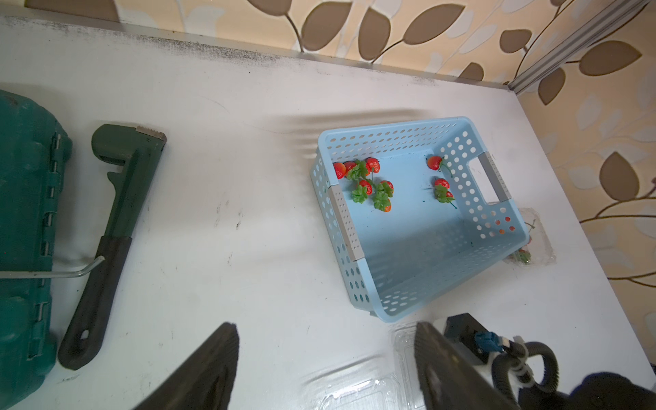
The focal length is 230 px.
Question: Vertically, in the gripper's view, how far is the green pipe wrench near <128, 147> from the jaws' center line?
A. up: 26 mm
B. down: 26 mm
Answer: A

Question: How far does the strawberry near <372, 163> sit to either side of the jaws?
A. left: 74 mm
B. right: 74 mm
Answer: B

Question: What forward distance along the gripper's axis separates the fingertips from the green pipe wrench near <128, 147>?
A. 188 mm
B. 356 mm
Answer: A

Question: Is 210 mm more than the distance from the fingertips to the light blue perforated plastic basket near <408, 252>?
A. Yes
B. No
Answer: B

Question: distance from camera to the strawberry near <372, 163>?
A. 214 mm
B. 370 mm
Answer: B

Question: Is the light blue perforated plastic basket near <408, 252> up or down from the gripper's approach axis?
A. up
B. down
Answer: B

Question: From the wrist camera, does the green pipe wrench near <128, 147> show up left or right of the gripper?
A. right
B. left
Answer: B

